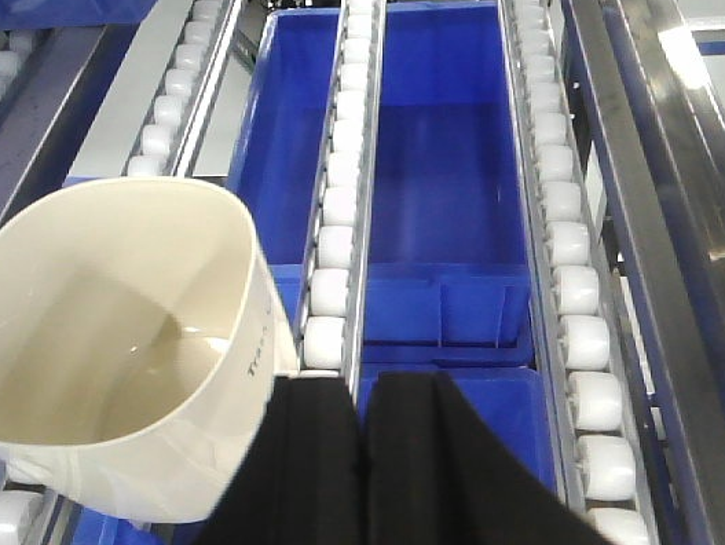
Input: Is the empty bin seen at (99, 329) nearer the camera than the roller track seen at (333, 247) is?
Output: yes
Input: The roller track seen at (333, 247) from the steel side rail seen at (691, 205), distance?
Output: approx. 22.3 cm
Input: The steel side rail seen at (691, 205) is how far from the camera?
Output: approx. 42.2 cm
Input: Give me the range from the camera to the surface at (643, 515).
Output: approx. 33.8 cm
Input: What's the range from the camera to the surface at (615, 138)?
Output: approx. 50.5 cm
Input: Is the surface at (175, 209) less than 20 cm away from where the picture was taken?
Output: no
